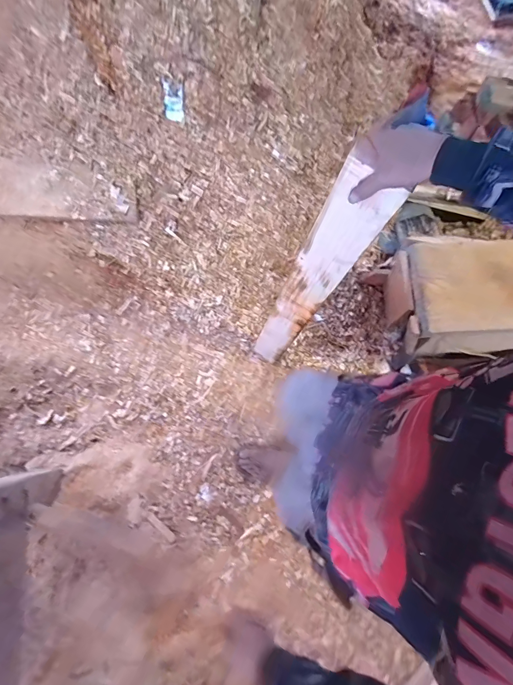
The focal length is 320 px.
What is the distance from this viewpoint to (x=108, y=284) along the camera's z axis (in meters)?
1.24

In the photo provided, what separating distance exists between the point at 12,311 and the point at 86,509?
2.686ft

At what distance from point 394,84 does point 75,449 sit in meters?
2.15

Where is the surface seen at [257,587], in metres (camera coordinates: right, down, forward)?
(0.004, 0.871, 1.132)

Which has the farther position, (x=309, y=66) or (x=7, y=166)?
(x=309, y=66)

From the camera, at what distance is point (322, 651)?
3.613ft

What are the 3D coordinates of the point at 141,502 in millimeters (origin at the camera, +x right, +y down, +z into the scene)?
(-403, 559, 1113)

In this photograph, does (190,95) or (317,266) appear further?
(190,95)

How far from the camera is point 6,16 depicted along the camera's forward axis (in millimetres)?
929

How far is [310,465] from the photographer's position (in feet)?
1.85

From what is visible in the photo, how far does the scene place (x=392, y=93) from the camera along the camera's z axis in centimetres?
154.7

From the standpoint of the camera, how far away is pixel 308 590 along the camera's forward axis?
116.1 centimetres

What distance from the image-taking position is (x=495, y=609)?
160 millimetres

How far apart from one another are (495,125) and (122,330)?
1667 millimetres

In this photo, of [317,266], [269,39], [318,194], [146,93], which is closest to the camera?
[317,266]

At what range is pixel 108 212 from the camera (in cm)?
112.5

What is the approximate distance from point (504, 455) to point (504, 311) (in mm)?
956

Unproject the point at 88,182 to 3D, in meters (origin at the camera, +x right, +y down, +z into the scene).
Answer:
(-0.585, -0.556, 1.107)

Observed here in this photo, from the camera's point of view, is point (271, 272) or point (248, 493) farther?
point (271, 272)

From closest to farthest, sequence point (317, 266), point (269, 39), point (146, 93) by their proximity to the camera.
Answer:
point (317, 266) < point (146, 93) < point (269, 39)

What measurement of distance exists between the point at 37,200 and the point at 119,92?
45.7 centimetres

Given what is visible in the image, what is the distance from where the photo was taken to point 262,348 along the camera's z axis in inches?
50.67

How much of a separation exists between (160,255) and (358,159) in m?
0.93
